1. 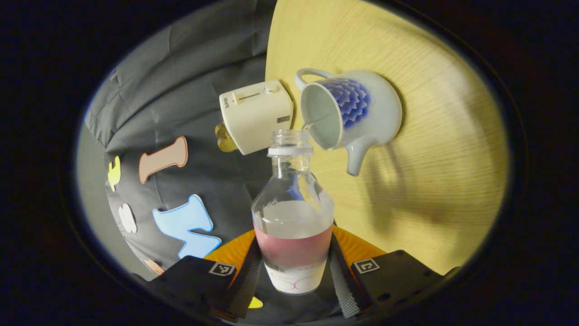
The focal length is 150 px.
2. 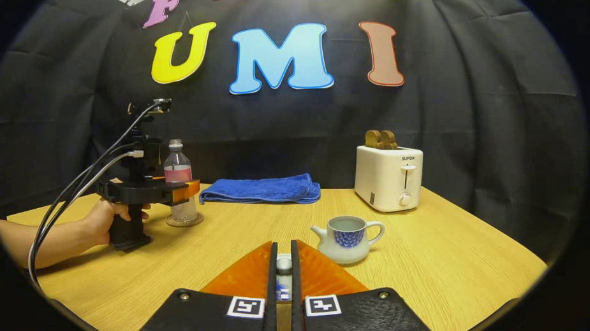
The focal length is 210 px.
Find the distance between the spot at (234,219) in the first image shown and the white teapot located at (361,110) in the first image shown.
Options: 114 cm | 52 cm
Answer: 52 cm
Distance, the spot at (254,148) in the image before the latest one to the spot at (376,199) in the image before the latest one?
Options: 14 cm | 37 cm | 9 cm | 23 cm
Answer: 37 cm
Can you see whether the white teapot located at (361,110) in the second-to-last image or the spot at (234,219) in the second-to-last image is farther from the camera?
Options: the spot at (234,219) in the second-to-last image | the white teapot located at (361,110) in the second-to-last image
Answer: the spot at (234,219) in the second-to-last image
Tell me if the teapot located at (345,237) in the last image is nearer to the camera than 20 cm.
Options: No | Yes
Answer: No
